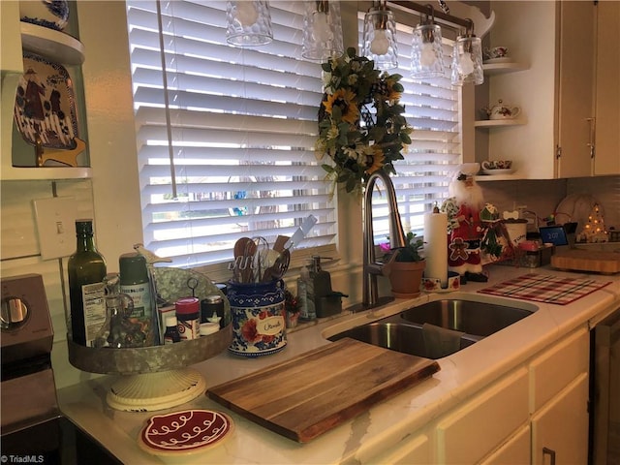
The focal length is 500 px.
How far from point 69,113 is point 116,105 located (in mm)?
138

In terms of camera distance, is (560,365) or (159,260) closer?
(159,260)

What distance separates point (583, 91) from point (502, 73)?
426mm

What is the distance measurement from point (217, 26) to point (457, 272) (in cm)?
129

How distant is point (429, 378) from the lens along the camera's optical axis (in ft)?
3.62

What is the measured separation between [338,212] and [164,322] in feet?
2.89

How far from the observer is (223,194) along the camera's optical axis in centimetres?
147

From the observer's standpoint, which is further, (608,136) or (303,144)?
(608,136)

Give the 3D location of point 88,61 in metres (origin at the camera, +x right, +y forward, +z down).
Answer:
(-0.50, 1.14, -0.39)

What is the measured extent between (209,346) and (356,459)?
37cm

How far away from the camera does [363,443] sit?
0.85 metres

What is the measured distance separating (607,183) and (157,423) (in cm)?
299

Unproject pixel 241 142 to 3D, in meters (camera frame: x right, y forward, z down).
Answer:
(-0.20, 1.48, -0.26)

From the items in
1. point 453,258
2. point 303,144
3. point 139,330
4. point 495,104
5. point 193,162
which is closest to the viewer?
point 139,330

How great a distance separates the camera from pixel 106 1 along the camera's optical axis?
1168 mm

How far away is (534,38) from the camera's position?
7.59 ft

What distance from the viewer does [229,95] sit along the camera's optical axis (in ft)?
4.76

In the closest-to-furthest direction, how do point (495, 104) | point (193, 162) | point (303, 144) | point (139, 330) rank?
point (139, 330), point (193, 162), point (303, 144), point (495, 104)

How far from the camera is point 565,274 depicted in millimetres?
2189

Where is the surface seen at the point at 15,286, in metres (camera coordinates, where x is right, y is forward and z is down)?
(-0.54, 0.92, 0.10)

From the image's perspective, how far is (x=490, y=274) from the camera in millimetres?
2230

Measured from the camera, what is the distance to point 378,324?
1601 millimetres

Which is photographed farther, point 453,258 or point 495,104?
point 495,104
